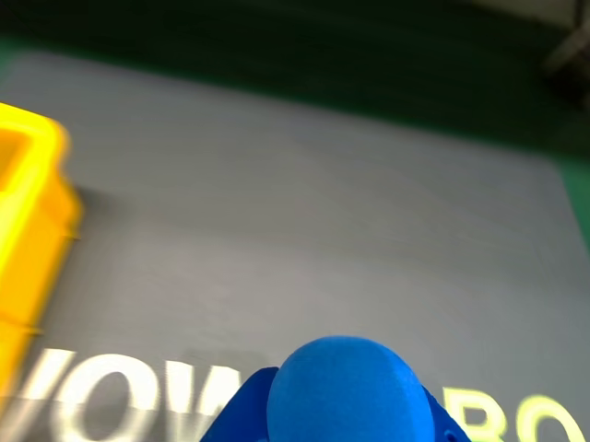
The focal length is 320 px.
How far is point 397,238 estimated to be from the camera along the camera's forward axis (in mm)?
227

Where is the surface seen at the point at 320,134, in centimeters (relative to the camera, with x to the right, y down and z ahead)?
(2.2, -7.3, 25.6)

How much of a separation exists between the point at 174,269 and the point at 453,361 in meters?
0.175

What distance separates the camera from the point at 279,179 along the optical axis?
0.230 meters

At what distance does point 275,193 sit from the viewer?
0.733 ft

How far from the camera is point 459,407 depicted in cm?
18.1

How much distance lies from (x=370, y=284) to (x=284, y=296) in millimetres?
57

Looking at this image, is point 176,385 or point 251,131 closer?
point 176,385

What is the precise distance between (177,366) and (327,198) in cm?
14.1

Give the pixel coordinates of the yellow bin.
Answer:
[28, 229]

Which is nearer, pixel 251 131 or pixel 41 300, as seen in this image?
pixel 41 300

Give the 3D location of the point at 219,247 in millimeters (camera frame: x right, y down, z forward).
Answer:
(-45, 14, 198)

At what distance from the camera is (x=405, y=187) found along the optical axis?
0.820 ft

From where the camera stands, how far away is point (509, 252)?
240 millimetres

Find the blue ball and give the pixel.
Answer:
(345,391)

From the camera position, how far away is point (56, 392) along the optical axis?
15.0cm

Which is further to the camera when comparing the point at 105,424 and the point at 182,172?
the point at 182,172

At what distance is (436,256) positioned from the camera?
0.227 metres

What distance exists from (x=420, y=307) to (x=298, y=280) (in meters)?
0.081
